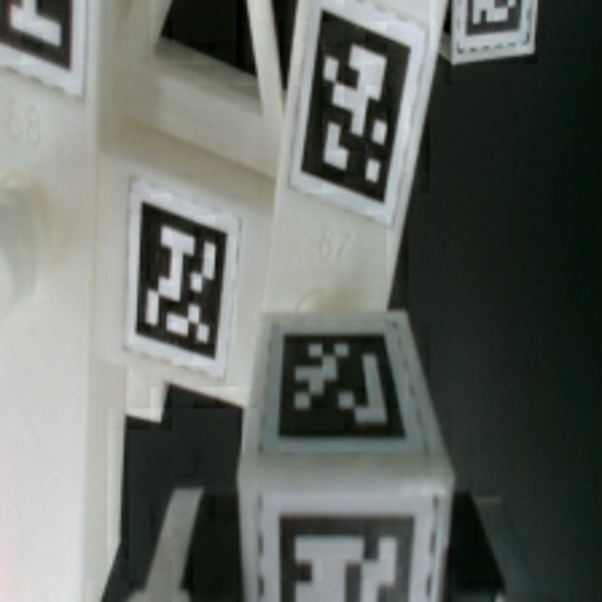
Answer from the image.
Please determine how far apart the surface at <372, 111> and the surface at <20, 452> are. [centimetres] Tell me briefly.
approx 10.5 centimeters
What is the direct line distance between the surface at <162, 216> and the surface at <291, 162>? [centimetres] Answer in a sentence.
My estimate is 3.2 centimeters.
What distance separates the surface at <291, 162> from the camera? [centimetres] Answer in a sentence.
It's roughly 9.9 centimeters from the lens.
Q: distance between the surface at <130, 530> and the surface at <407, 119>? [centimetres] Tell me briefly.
Just about 21.9 centimeters.
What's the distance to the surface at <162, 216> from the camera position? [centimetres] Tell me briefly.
Somewhere near 10.3 centimeters.
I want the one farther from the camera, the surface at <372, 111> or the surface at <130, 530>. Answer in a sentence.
The surface at <130, 530> is more distant.
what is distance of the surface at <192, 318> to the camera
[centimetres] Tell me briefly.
Close to 10.8 centimeters.
